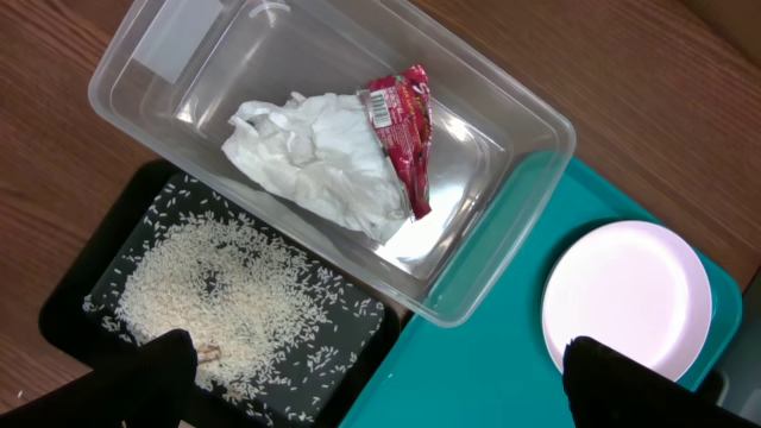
Q: lateral offset of the teal tray @ (469,375) from the end effector's fingertips. Answer in centimetres. Tell me briefly.
For the teal tray @ (469,375): 9.0 cm right.
Please estimate the fingertips' distance from the pink plate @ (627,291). Answer in centimetres. Answer in a sentence.
I estimate 41.2 cm.
Does aligning the hand with the black tray @ (69,327) involve moving right? (yes/no)
No.
If I want the jaws centered on the teal tray @ (469,375) vertically in the wrist view, how far up or down do I go, in centimetres? Answer in a sentence.
Offset is 25.3 cm down.
Could you estimate how far the teal tray @ (469,375) is from the camera, in centimetres? Tell me briefly.
Somewhere near 40.1 cm.
Measured only along the gripper's pointing direction, how far away from the fingertips is the black tray @ (69,327), in centimetres? Tell me briefly.
20.1 cm or so.
